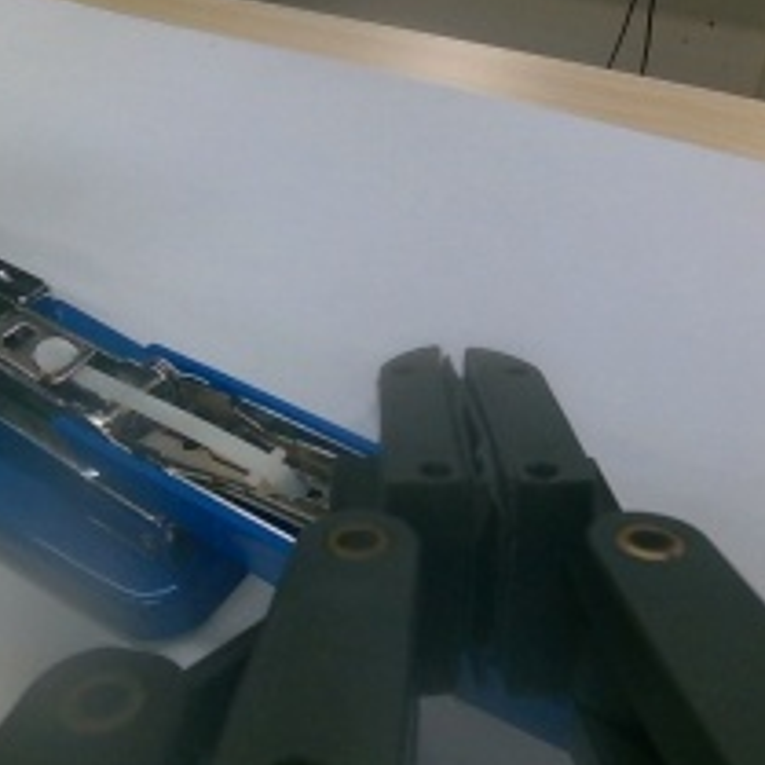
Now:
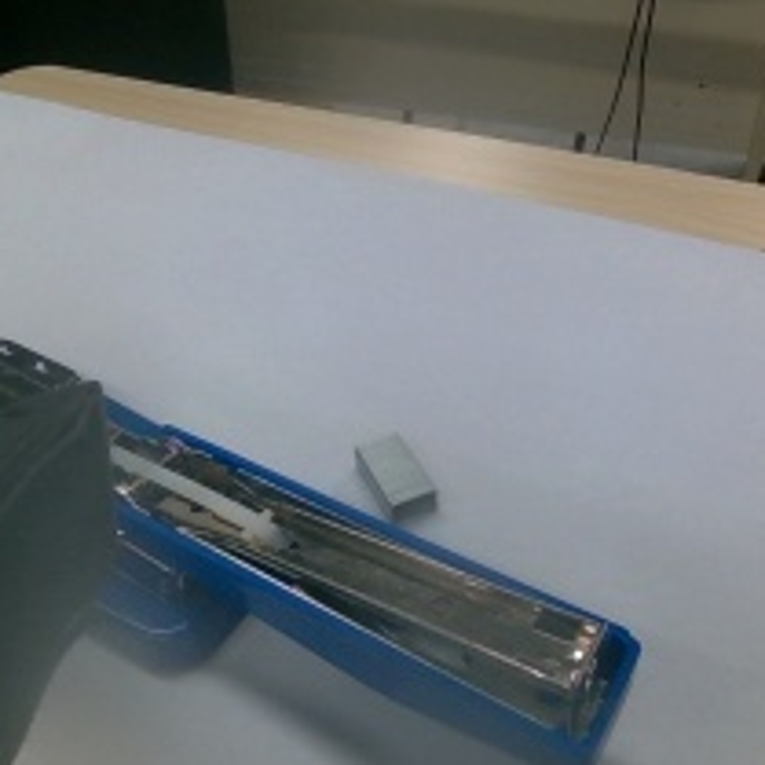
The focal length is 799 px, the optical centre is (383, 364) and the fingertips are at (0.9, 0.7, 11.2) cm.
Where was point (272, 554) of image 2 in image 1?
[285, 503]
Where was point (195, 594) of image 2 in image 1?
[186, 550]
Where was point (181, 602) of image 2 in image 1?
[169, 558]
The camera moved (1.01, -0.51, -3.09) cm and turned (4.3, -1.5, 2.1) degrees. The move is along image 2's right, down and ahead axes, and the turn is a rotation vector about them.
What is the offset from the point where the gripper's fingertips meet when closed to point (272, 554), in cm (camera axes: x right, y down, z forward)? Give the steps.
In image 1: (285, 503)
Lens distortion: small
Without the rotation = (285, 503) rotated by (-4.3, 1.5, -2.1) degrees = (311, 568)
Parallax in x = 311 - 272 = 39 px
Pixels from centre = 311 - 383 = -72 px
Depth = (focal length * move right - pixels from centre * move ahead) / parallax = (799 * 1.01 - (-72) * (-3.09)) / 39 = (806.99 - 222.48) / 39 = 584.51 / 39 = 15.0 cm
Right of the camera = (x - centre x) * depth / focal length = (272 - 383) * 15.0 / 799 = -2.1 cm
Down from the camera = (y - centre y) * depth / focal length = (554 - 364) * 15.0 / 799 = 3.6 cm
Offset = (right, down, depth) - fingertips = (-2.1, 3.6, 15.0) - (0.9, 0.7, 11.2) = (-3.0, 2.9, 3.8) cm
Between the fingers? no
